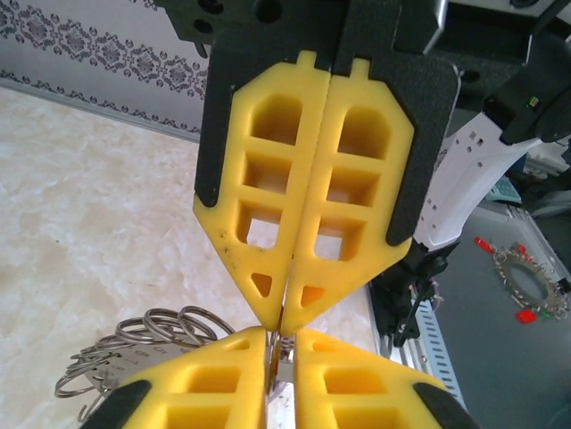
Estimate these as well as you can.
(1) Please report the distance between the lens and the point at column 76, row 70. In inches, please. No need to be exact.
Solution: 26in
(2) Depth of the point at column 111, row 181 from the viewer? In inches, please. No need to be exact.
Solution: 21in
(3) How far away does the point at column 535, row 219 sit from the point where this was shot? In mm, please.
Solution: 1001mm
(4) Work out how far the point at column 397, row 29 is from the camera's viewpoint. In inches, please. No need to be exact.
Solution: 3in
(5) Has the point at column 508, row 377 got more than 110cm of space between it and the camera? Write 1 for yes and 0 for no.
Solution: 0
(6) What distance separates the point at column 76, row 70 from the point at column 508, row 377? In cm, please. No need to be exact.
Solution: 92cm
